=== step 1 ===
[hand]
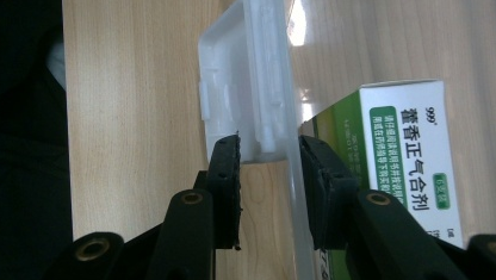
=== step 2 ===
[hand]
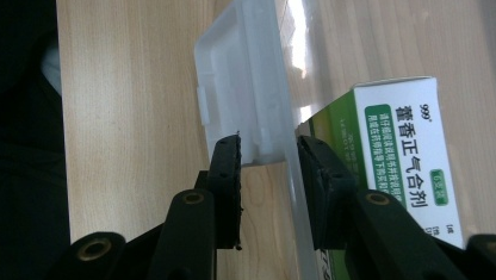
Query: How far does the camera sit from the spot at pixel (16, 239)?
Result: 217 millimetres
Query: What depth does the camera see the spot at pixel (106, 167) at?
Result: 181 millimetres
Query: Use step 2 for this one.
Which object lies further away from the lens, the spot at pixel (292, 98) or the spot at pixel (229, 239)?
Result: the spot at pixel (292, 98)
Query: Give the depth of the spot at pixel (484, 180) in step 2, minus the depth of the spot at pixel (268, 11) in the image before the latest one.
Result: 89 millimetres
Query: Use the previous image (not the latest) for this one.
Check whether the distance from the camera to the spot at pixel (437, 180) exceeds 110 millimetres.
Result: nope
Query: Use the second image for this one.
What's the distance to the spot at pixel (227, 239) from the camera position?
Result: 78 millimetres
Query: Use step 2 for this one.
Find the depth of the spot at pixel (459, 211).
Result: 176 millimetres
